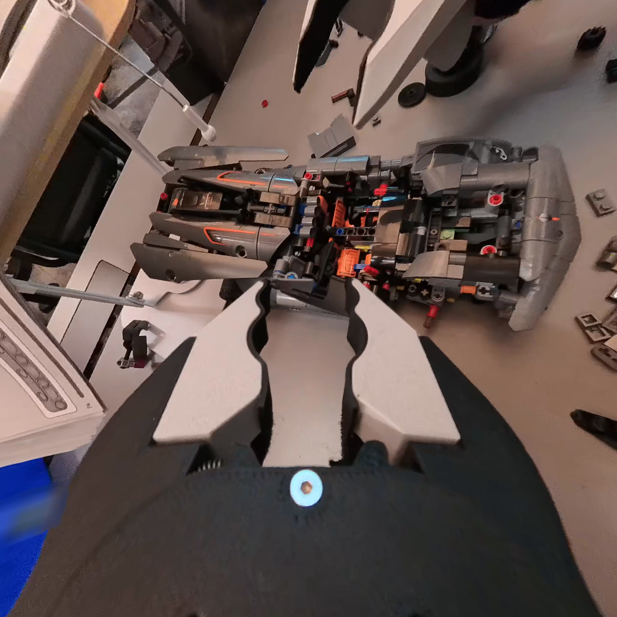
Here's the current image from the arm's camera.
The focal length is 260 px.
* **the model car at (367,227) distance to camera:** 187 mm.
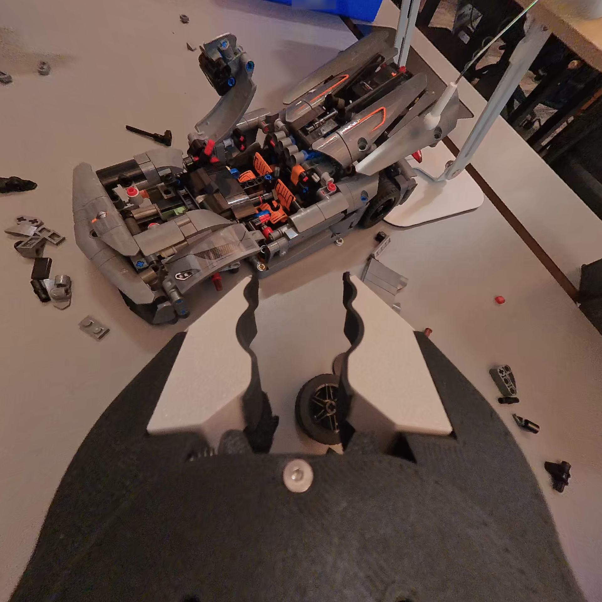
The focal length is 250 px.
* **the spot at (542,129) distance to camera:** 1414 mm.
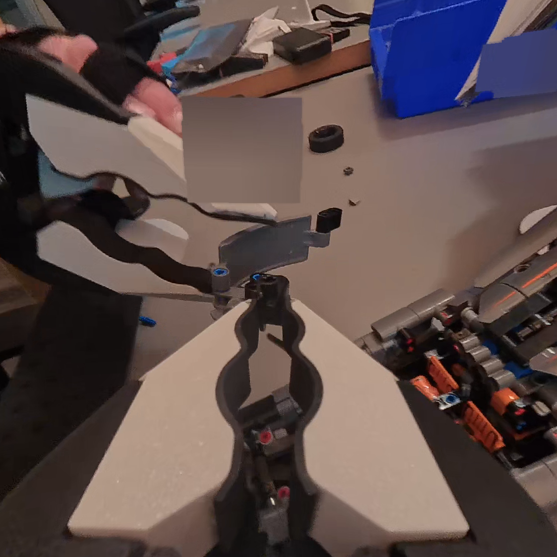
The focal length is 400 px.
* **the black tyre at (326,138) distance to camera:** 538 mm.
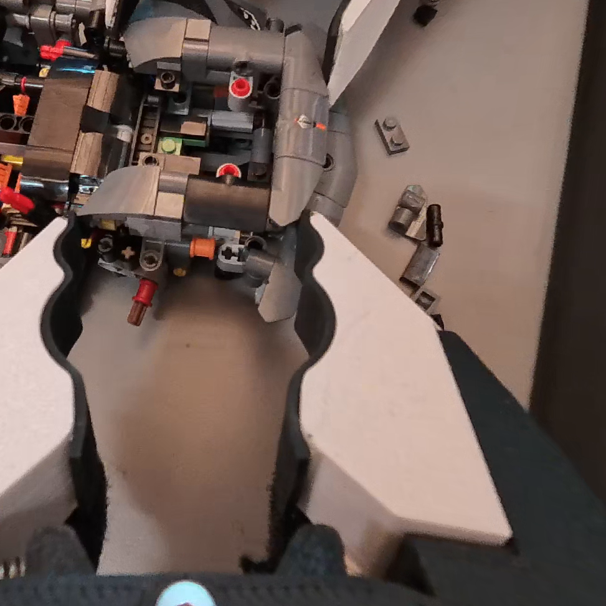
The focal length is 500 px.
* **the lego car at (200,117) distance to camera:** 162 mm.
